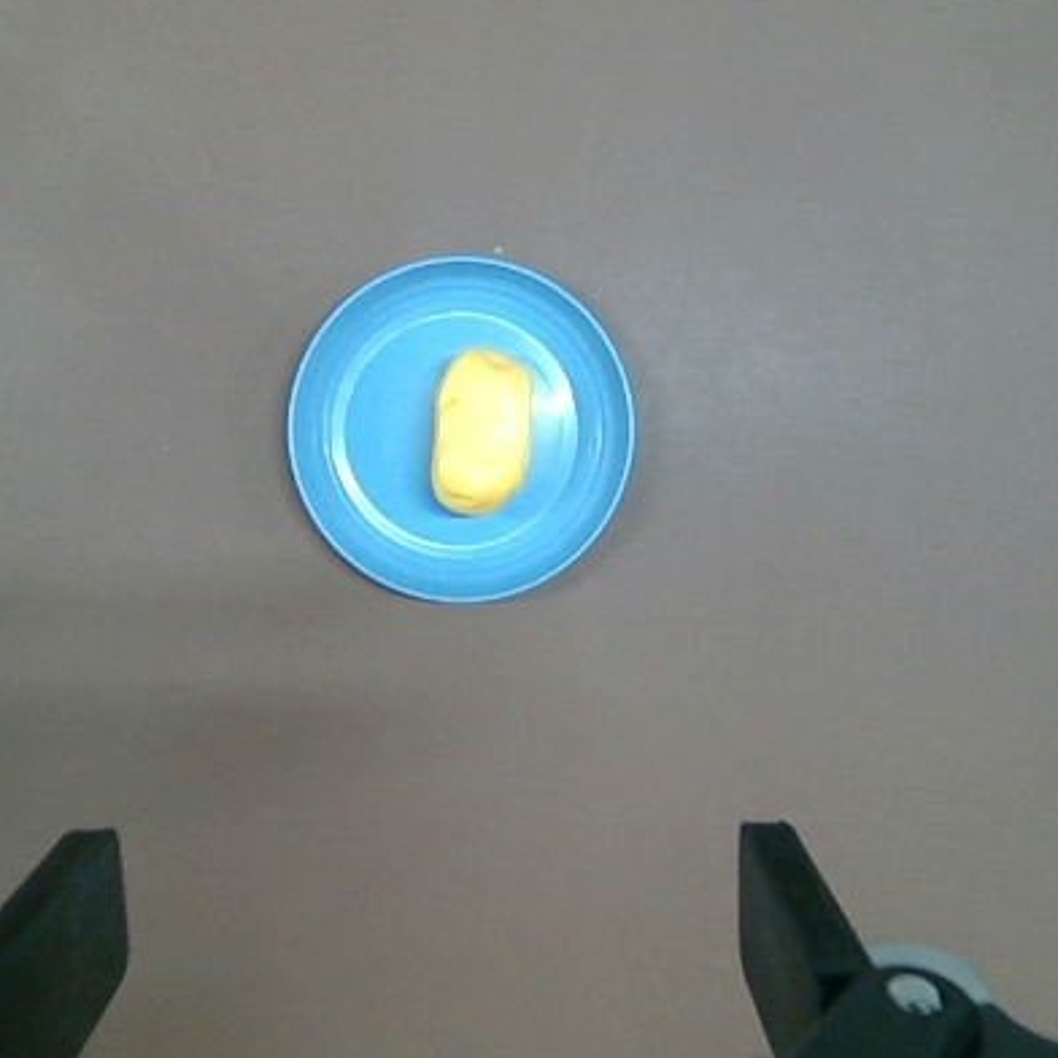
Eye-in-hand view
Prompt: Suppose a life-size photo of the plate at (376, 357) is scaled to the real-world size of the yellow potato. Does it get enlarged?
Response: no

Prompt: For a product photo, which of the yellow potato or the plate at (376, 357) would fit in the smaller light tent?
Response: the yellow potato

